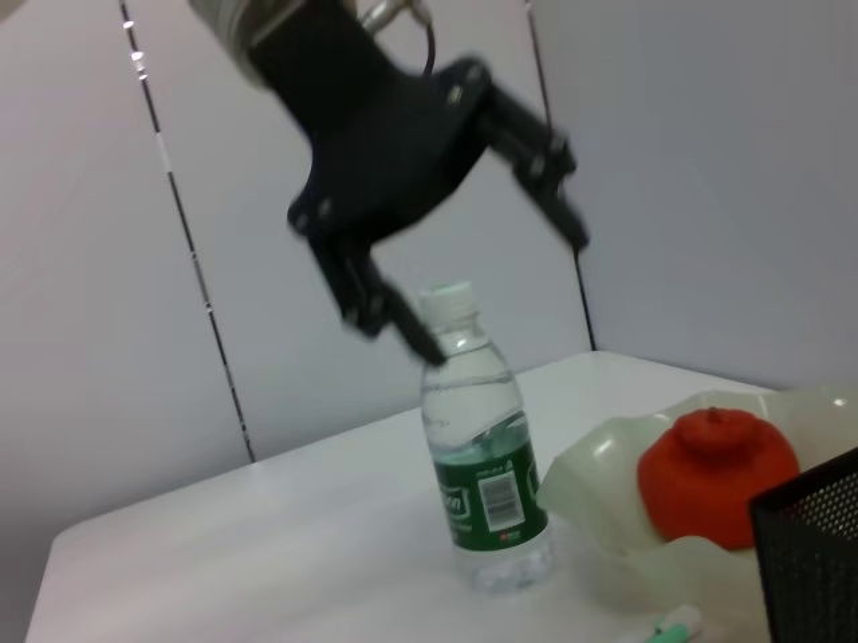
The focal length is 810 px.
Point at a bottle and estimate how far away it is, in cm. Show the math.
Location: (475, 422)
Edges: (445, 287), (512, 589)
Apparent size = sqrt((512 - 445)^2 + (589 - 287)^2) = 309 px
True size: about 17.8 cm
Depth = focal length * true size / apparent size = 810 * 17.8 / 309 = 46.7 cm
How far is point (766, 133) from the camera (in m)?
0.625
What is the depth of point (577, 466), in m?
0.505
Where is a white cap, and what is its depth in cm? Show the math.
Location: (445, 304)
Edges: (443, 285), (452, 322)
Apparent size = sqrt((452 - 443)^2 + (322 - 285)^2) = 38 px
True size: about 2.1 cm
Depth = focal length * true size / apparent size = 810 * 2.1 / 38 = 44.8 cm
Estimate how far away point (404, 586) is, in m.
0.508
